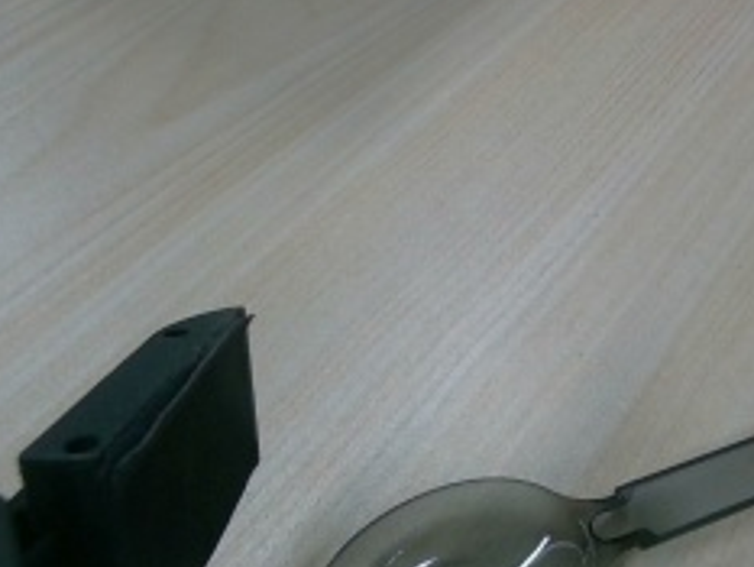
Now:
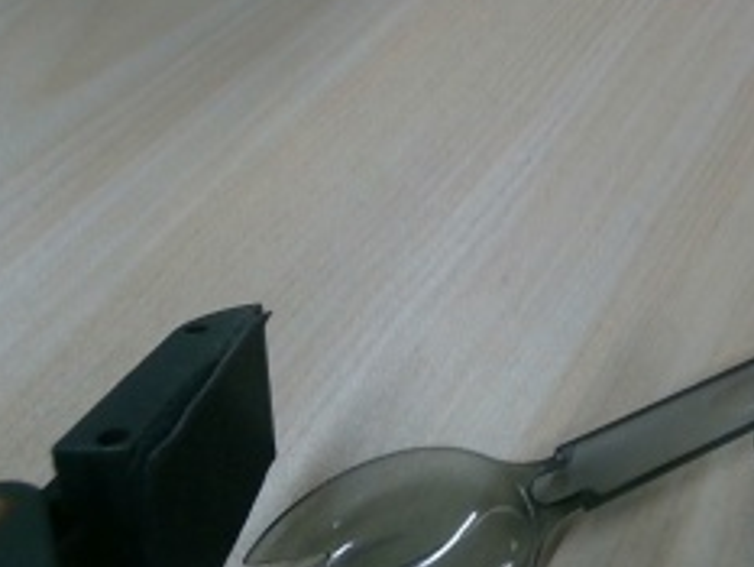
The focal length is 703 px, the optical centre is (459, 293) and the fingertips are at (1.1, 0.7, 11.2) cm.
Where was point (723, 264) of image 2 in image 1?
out of view
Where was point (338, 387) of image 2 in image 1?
[412, 415]
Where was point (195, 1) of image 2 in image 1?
[291, 45]
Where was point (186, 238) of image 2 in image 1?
[275, 265]
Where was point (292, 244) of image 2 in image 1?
[374, 278]
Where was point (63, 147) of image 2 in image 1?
[167, 172]
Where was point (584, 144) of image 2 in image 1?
[648, 202]
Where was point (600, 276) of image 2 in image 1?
[660, 329]
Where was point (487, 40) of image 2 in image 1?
[560, 98]
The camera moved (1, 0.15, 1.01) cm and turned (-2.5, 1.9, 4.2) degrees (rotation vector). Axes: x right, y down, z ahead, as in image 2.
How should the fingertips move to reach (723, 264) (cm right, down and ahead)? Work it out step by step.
Match in image 1: out of view, so can't triangulate
Depth by eye ≈ 14.5 cm
Right of the camera = (x - centre x) * depth / focal length = (723 - 459) * 14.5 / 703 = 5.4 cm
Down from the camera = (y - centre y) * depth / focal length = (264 - 293) * 14.5 / 703 = -0.6 cm
From the fingertips = (right, down, depth) - fingertips = (5.4, -0.6, 14.5) - (1.1, 0.7, 11.2) = (4.3, -1.3, 3.3) cm
Between the fingers? no
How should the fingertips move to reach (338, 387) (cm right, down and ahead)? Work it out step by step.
Match in image 1: (412, 415)
Lens distortion: small
With the camera's turn undone = (412, 415) rotated by (2.5, -1.9, -4.2) degrees = (397, 388)
Shift in x = 397 - 338 = 59 px
Pixels from centre = 397 - 459 = -62 px
Depth = (focal length * move right - pixels from centre * move ahead) / shift = (703 * 1 - (-62) * 1.01) / 59 = (703 - (-62.62)) / 59 = 765.62 / 59 = 13.0 cm
Right of the camera = (x - centre x) * depth / focal length = (338 - 459) * 13.0 / 703 = -2.2 cm
Down from the camera = (y - centre y) * depth / focal length = (387 - 293) * 13.0 / 703 = 1.7 cm
From the fingertips = (right, down, depth) - fingertips = (-2.2, 1.7, 13.0) - (1.1, 0.7, 11.2) = (-3.3, 1.0, 1.8) cm
Between the fingers? maybe
